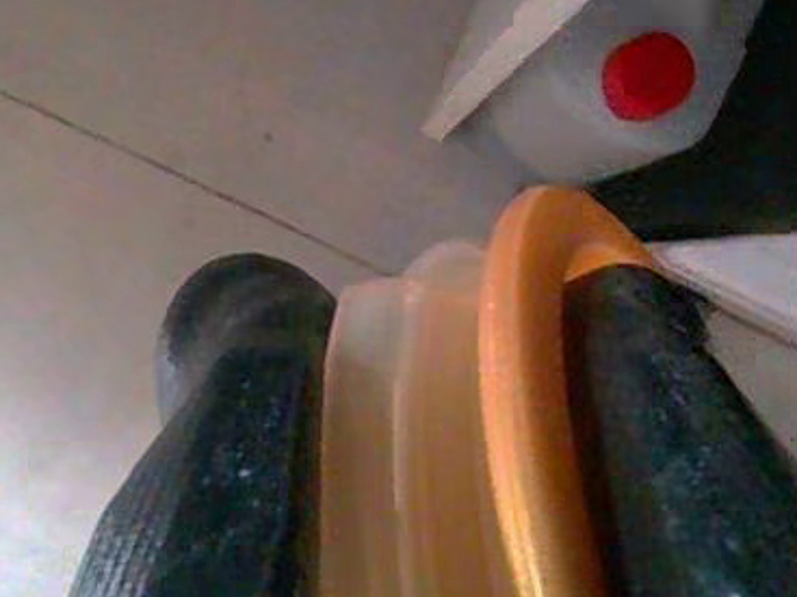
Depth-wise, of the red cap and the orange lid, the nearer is the orange lid.
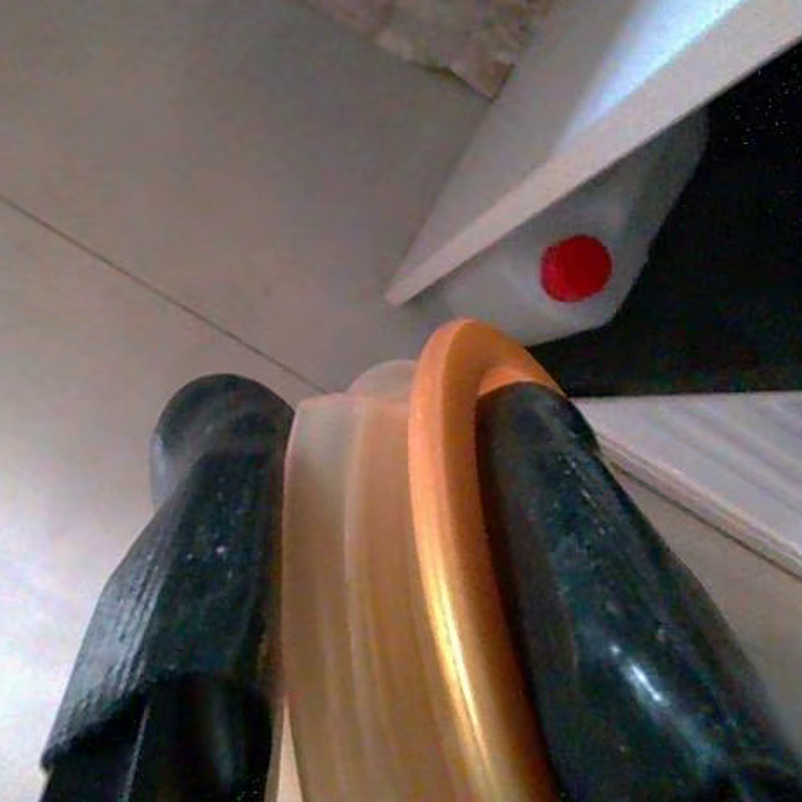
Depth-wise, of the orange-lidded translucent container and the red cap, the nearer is the orange-lidded translucent container.
